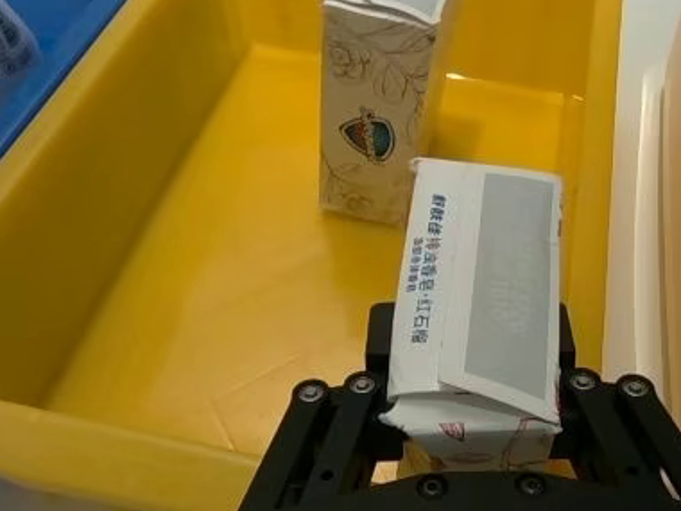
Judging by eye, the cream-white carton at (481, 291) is 0.150 m from the camera.
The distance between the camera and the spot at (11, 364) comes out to 0.219 m.
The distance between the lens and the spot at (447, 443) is 0.146 m.
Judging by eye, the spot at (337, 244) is 0.264 m from the camera.
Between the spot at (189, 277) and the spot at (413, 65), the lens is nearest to the spot at (413, 65).
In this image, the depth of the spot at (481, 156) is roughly 0.293 m.
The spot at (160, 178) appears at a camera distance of 0.283 m.
